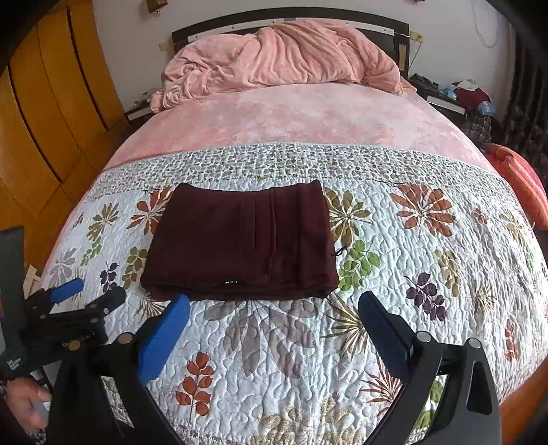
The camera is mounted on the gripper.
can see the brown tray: no
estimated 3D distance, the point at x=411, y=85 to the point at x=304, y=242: 1.511 m
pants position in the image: x=239, y=243
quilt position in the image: x=393, y=308
